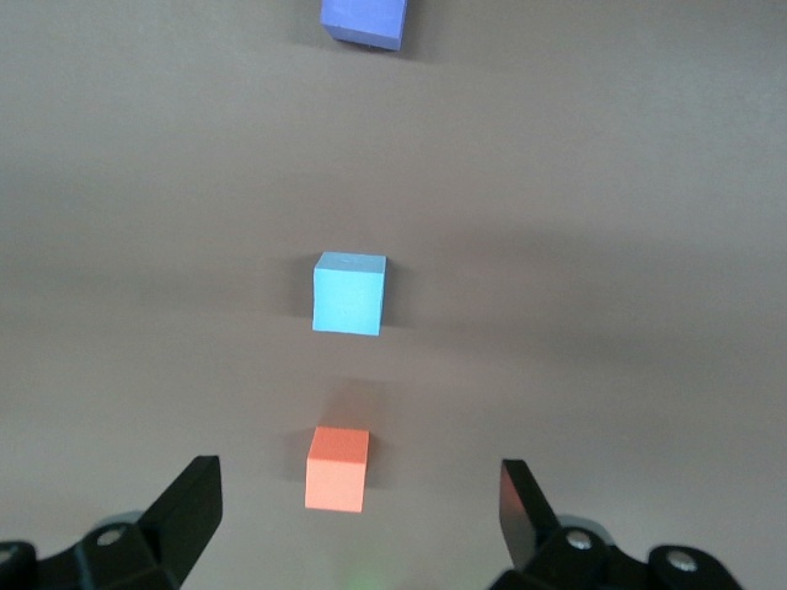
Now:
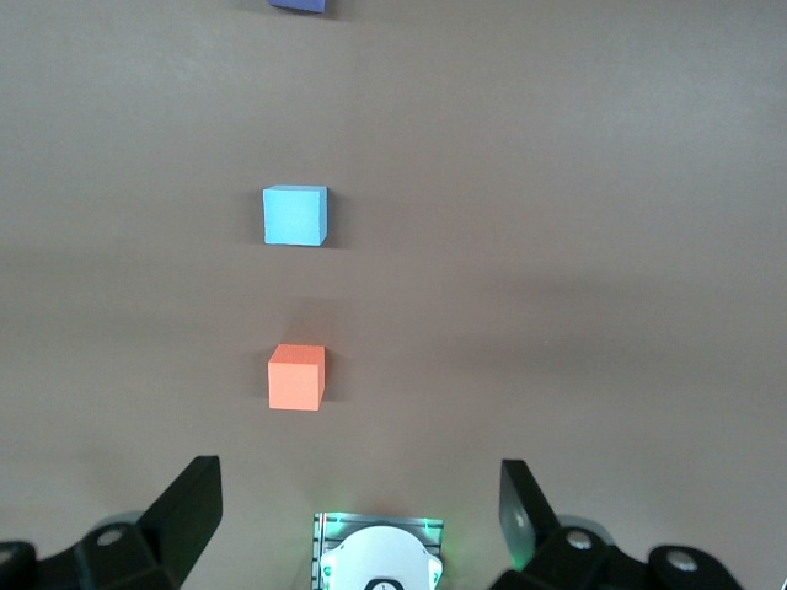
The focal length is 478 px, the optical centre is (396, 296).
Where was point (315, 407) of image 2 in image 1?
[357, 508]
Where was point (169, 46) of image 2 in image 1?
[206, 83]
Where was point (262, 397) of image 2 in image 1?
[296, 482]
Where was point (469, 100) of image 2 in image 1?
[567, 164]
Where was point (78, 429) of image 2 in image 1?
[85, 502]
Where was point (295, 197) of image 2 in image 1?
[352, 279]
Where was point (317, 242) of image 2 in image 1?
[375, 332]
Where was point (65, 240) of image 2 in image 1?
[76, 300]
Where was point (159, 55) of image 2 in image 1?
[194, 94]
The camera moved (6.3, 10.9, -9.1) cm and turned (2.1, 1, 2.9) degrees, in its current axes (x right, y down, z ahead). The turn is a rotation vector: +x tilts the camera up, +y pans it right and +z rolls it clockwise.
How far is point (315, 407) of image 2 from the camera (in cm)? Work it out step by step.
Match in image 1: (357, 508)
Lens distortion: small
With the camera's turn undone = (357, 508) rotated by (-2.1, -1, -2.9) degrees = (359, 532)
Shift in y = 532 - 407 = 125 px
Pixels from centre = 532 - 296 = 236 px
Depth = (focal length * move down - pixels from centre * move ahead) / shift = (478 * 10.9 - 236 * (-9.1)) / 125 = (5210.2 - (-2147.6)) / 125 = 7357.8 / 125 = 58.9 cm
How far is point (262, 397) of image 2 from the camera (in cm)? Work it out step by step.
Match in image 1: (296, 482)
Lens distortion: small
With the camera's turn undone = (296, 482) rotated by (-2.1, -1, -2.9) degrees = (296, 508)
Shift in y = 508 - 397 = 111 px
Pixels from centre = 508 - 296 = 212 px
Depth = (focal length * move down - pixels from centre * move ahead) / shift = (478 * 10.9 - 212 * (-9.1)) / 111 = (5210.2 - (-1929.2)) / 111 = 7139.4 / 111 = 64.3 cm
